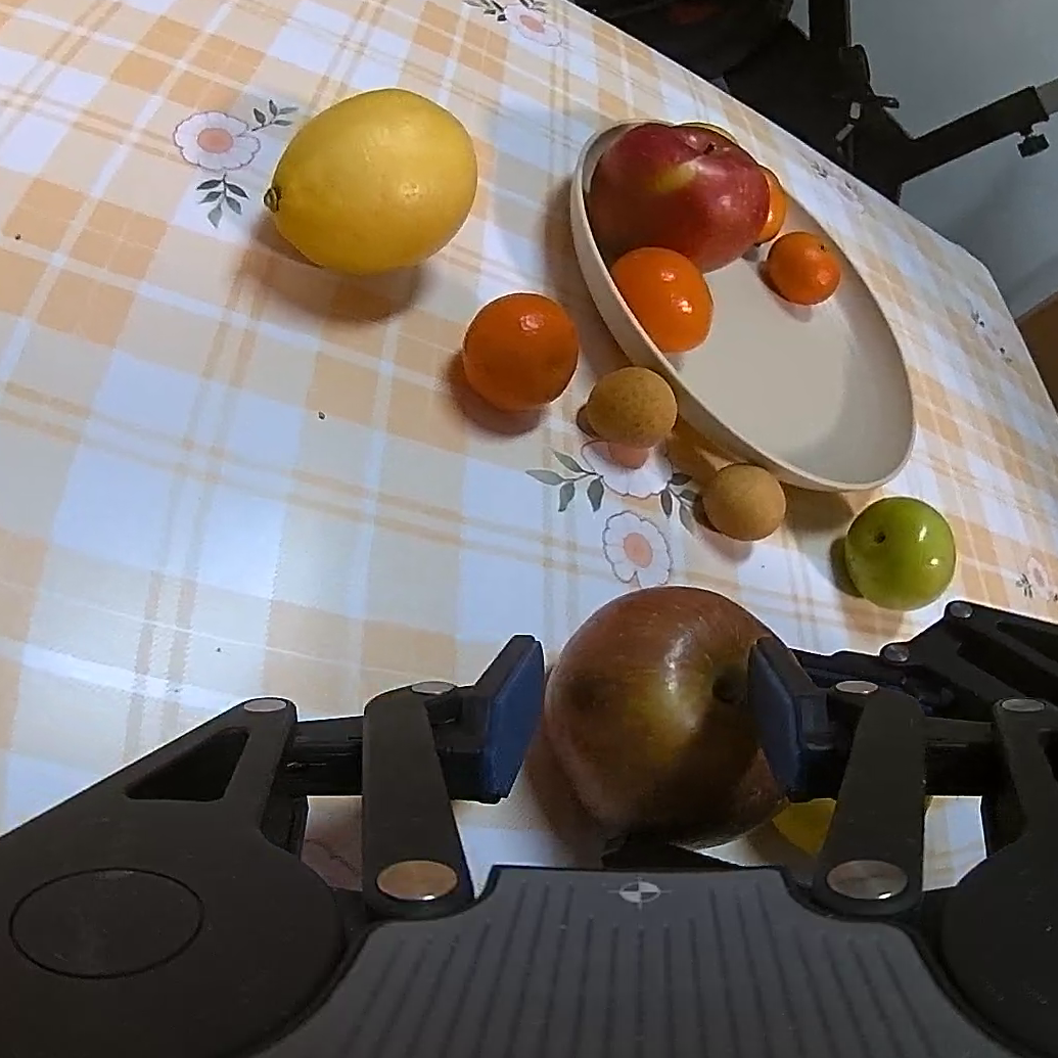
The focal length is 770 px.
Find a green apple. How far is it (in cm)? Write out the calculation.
Position in the image: (899, 546)
Edges: (900, 497), (900, 609)
Size in the image = 609 - 497 = 112 px
Physical size: about 4.4 cm
Distance = focal length * physical size / size in the image = 770 * 4.4 / 112 = 30.3 cm
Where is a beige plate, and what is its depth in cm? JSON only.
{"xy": [808, 394], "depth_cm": 34.7}
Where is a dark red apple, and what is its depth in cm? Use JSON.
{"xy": [671, 185], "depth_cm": 26.2}
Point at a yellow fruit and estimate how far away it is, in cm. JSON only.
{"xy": [370, 190], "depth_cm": 18.5}
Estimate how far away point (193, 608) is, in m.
0.15
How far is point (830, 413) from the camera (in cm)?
35.0
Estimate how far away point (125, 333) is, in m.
0.17
